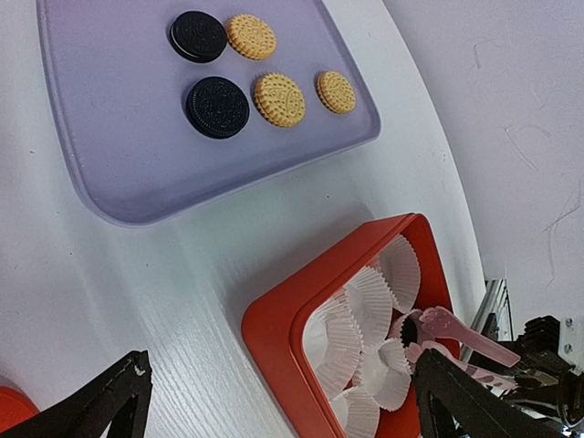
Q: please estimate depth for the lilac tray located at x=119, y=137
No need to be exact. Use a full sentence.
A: The estimated depth of the lilac tray located at x=119, y=137 from the camera is 7 inches.
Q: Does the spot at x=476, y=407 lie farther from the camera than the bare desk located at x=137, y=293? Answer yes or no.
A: no
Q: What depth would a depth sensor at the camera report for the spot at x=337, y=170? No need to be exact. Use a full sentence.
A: The z-distance from the camera to the spot at x=337, y=170 is 11 inches.
